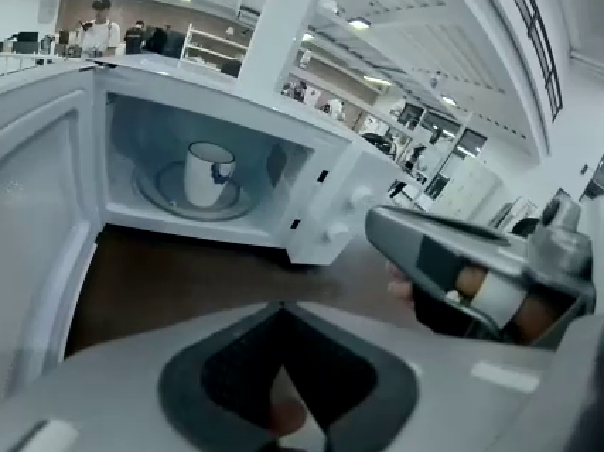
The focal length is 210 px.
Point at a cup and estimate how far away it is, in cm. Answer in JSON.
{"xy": [210, 164], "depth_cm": 29.1}
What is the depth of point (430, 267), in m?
0.092
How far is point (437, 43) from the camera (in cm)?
210.2
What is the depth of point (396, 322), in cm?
36.2
